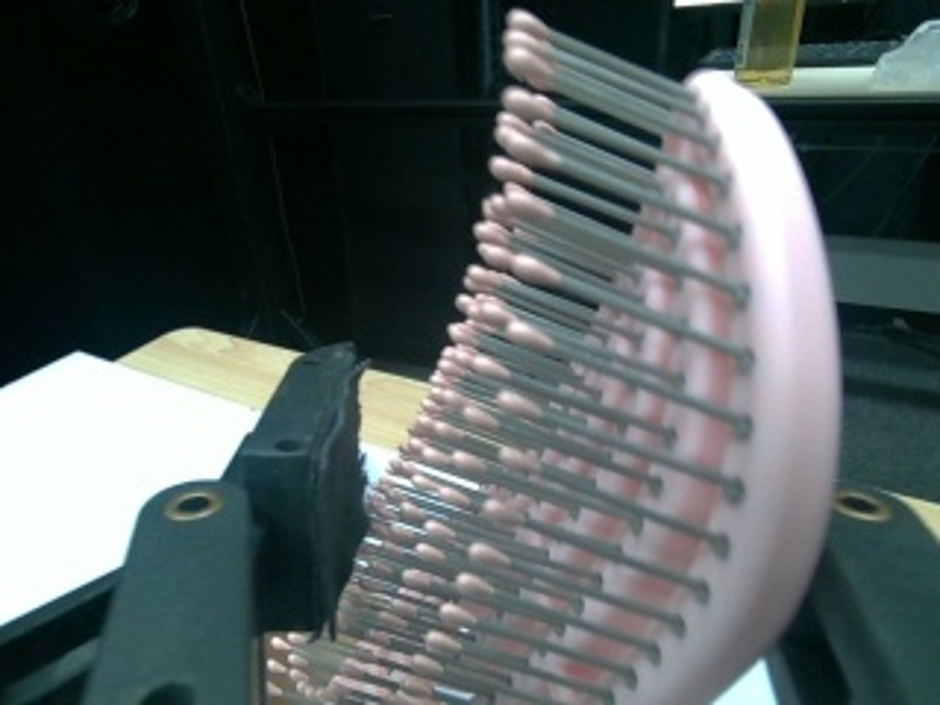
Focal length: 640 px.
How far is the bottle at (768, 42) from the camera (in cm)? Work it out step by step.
Real size: about 7.7 cm
Edge pixels: (742, 39), (797, 46)
Size in pixels = sqrt((797 - 742)^2 + (46 - 39)^2) = 55 px
Distance = focal length * real size / size in pixels = 640 * 7.7 / 55 = 89.6 cm
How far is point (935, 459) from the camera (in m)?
1.30
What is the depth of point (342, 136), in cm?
129.1
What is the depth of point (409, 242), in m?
1.42
